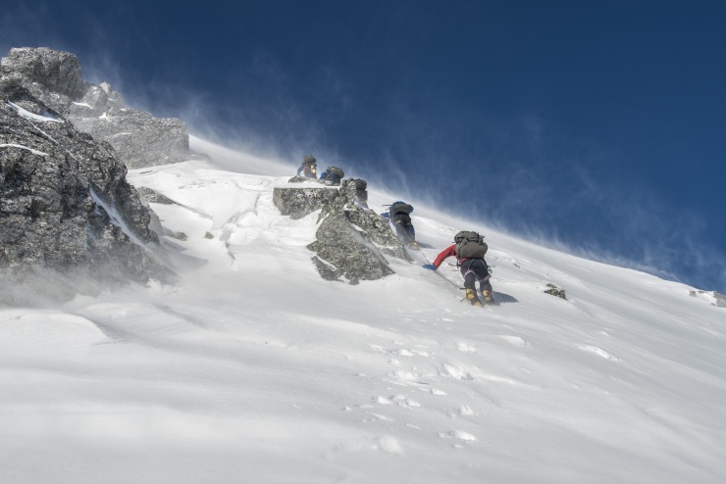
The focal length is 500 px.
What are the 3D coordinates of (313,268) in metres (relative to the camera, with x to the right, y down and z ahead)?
(-1.08, 0.58, 10.86)

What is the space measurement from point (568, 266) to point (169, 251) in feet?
68.0

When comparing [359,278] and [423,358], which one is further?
[359,278]

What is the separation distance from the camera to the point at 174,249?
35.6 ft

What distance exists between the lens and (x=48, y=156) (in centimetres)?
806

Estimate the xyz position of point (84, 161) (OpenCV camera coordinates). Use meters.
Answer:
(-5.29, -1.54, 9.33)

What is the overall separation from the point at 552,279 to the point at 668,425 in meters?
13.1

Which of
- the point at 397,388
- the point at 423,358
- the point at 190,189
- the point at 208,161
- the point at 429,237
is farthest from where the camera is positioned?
the point at 208,161

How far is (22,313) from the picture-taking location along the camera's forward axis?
233 inches

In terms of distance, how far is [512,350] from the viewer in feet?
24.2

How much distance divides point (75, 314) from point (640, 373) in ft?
26.3

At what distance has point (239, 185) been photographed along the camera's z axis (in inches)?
641

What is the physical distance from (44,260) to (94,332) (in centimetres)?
257

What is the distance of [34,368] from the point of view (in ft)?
14.7

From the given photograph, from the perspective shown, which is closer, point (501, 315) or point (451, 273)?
point (501, 315)

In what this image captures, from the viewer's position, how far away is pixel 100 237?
8.13m

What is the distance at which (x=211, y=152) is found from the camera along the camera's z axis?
32.4 meters

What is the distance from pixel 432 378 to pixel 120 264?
5.45 meters

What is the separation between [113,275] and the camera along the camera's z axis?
7887 mm

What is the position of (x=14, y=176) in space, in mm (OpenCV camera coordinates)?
(-5367, -1007, 7549)

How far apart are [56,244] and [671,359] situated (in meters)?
10.9

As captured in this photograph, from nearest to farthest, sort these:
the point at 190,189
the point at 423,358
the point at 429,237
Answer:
the point at 423,358
the point at 190,189
the point at 429,237

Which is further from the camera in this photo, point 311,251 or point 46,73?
point 46,73
